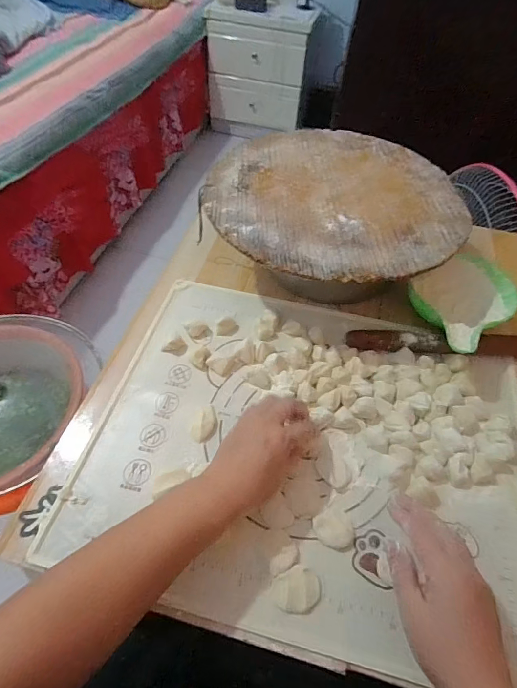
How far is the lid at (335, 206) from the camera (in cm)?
54.0
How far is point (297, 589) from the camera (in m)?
0.35
